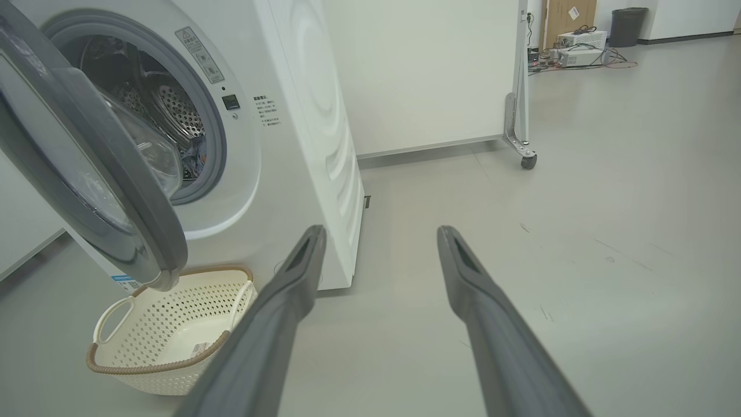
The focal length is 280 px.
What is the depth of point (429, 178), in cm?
108.8
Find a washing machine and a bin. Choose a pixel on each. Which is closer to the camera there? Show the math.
Washing machine: pixel (235, 149), depth ≈ 49.4 cm
Bin: pixel (628, 16), depth ≈ 242.6 cm
Depths: 49.4 < 242.6
Closer: washing machine
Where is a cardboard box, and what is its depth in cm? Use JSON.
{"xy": [562, 21], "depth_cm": 256.9}
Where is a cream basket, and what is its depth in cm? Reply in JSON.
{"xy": [155, 352], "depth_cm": 62.1}
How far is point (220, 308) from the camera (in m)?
0.681
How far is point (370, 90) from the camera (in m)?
1.007
